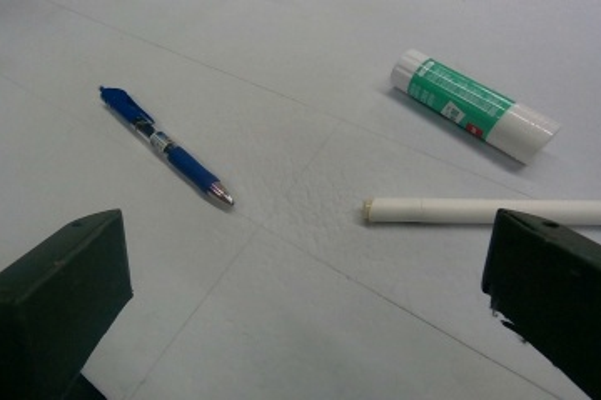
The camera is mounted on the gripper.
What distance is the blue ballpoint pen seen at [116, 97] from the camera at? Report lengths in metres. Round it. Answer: 0.26 m
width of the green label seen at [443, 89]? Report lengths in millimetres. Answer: 24 mm
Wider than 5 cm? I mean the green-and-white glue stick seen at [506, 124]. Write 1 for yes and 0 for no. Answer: 0
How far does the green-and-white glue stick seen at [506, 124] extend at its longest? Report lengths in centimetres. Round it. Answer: 9 cm
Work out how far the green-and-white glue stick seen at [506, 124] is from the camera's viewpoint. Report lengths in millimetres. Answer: 198 mm
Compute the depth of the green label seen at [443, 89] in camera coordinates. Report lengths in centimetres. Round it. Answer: 22 cm
